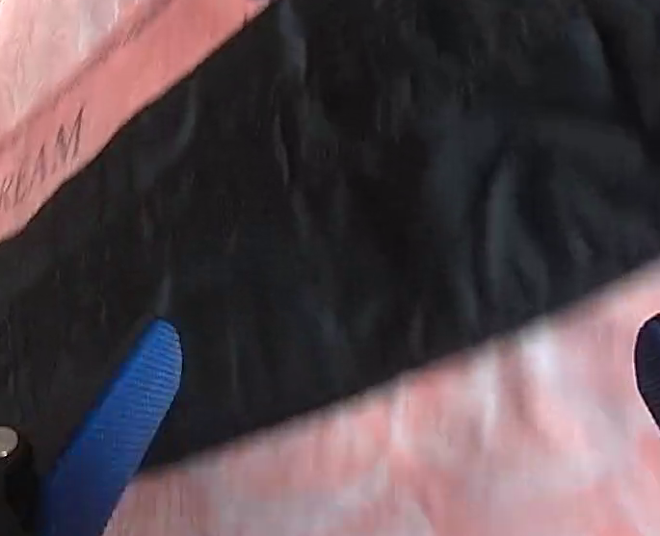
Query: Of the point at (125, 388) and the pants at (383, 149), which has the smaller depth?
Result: The point at (125, 388).
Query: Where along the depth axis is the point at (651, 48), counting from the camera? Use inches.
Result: Around 7.1 in.
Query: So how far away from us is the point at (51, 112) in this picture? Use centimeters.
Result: Around 46.1 cm.
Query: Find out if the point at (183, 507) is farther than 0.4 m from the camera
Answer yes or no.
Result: No.
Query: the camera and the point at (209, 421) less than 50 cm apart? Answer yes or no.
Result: Yes.
